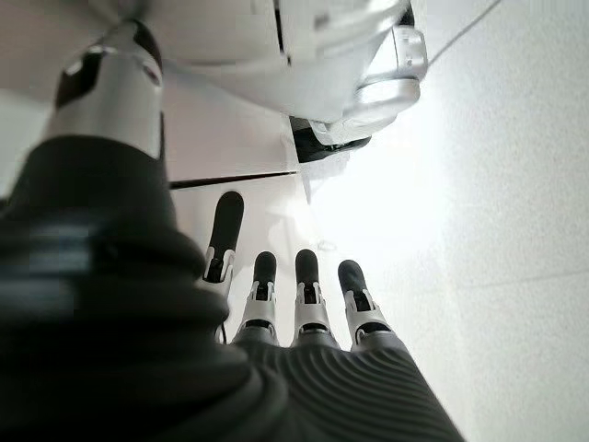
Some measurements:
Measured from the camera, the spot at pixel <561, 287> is 56.3 centimeters away.
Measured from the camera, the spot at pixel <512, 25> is 51.8 centimeters away.
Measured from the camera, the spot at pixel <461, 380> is 61.3 centimeters away.
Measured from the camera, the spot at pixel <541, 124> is 53.3 centimeters away.
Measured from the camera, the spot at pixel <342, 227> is 62.2 centimeters away.
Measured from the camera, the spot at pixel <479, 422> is 61.3 centimeters away.
